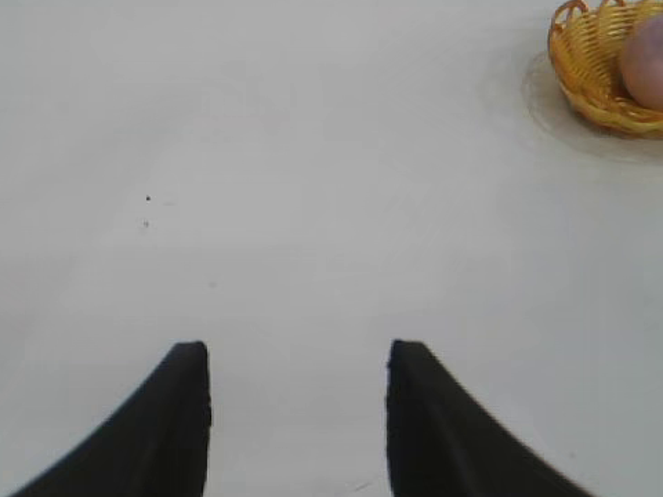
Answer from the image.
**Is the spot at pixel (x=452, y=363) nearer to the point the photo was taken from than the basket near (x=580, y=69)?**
Yep

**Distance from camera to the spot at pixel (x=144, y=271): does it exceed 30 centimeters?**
Yep

